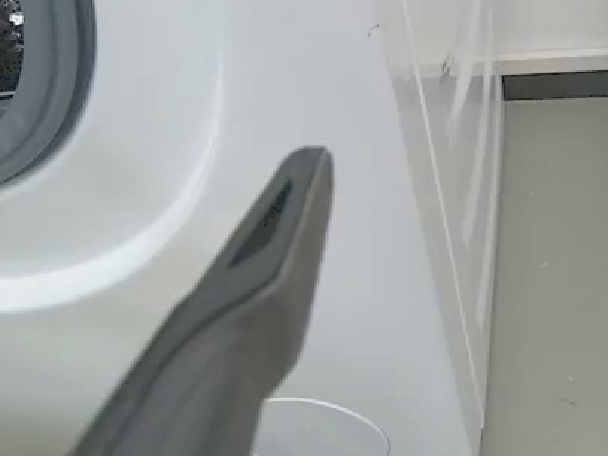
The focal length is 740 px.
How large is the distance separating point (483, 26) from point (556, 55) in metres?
0.222

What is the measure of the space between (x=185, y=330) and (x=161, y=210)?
1.187 ft

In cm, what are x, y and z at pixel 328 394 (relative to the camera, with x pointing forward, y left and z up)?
(51.0, -1.8, -10.8)

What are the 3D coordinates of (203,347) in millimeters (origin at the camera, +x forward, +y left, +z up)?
(82, 10, -12)

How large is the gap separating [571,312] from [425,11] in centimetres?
39.3

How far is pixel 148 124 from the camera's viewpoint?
1.309 feet

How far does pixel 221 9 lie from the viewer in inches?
12.20

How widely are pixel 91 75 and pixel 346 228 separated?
148 mm

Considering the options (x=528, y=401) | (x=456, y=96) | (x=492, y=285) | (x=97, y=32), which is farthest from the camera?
(x=492, y=285)

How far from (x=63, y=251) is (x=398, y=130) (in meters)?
0.250

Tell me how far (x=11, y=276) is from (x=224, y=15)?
0.931ft

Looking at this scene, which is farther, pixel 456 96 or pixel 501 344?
pixel 501 344

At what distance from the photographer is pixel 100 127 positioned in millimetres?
410

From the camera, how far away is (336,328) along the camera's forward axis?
454 millimetres

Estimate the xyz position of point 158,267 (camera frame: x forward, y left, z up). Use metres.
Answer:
(0.445, 0.079, -0.020)

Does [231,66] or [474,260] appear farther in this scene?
[474,260]

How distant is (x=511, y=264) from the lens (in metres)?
0.737

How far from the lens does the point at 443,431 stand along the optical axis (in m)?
0.518

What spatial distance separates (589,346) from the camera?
64.2cm

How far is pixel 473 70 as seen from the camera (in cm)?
60.5

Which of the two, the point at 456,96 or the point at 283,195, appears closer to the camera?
the point at 283,195

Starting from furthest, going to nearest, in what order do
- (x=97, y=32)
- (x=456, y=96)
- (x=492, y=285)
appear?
(x=492, y=285) → (x=456, y=96) → (x=97, y=32)

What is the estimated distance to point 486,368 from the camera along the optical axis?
24.61 inches
